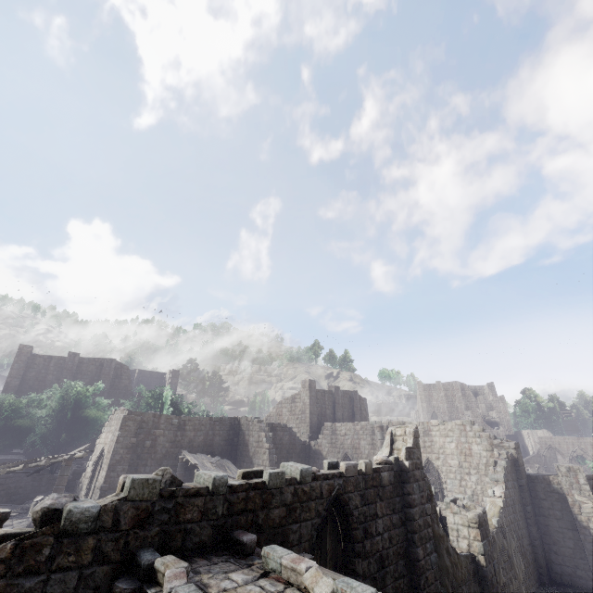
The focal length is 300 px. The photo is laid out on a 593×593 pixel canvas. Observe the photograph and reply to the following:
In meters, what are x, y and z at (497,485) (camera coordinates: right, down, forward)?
(12.38, 11.64, 18.30)

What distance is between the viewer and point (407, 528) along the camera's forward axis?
398 inches

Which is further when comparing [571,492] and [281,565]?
[571,492]

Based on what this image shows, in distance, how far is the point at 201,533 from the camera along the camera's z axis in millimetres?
5637

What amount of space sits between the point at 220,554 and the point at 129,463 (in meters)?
20.5

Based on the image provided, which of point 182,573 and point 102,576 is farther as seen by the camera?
point 102,576

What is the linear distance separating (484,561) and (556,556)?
36.6 ft

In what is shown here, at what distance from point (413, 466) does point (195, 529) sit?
27.9 ft

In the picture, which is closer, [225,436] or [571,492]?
[571,492]

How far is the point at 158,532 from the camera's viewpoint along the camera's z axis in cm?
521

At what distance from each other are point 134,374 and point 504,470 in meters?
51.8

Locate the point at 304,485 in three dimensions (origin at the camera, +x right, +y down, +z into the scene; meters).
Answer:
(0.20, 4.84, 7.61)

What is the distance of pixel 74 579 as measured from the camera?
14.2 feet

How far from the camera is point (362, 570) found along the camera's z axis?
827 centimetres

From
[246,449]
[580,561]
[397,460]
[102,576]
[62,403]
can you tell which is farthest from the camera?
[62,403]

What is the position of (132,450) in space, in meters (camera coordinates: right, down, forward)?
(-12.02, 11.34, 21.80)

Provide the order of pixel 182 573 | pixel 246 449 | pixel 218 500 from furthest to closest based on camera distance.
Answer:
1. pixel 246 449
2. pixel 218 500
3. pixel 182 573

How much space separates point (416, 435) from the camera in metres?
11.8

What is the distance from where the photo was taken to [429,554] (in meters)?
10.1

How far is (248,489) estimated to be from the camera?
6.52 m

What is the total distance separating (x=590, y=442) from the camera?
5288 centimetres

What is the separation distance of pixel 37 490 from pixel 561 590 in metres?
37.4

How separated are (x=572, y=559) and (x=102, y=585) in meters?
26.5
